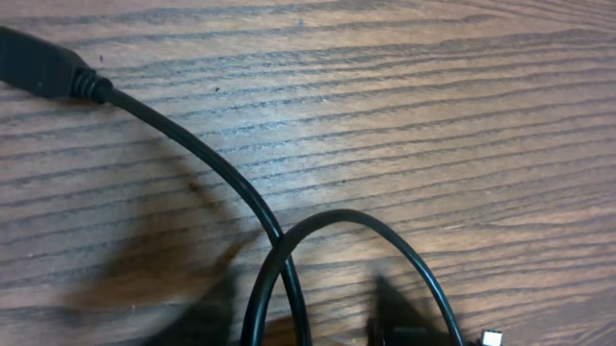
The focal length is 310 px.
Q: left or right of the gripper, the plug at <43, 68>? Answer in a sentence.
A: Relative to the end effector, the plug at <43, 68> falls on the left.
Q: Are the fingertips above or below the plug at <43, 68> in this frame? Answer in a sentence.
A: In the frame, the fingertips are below the plug at <43, 68>.
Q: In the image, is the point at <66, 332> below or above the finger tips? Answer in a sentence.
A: In the image, the point at <66, 332> is below the finger tips.
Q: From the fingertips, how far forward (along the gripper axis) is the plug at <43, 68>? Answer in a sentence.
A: The remaining forward travel before the fingers are even with the plug at <43, 68> is 3.2 centimetres.
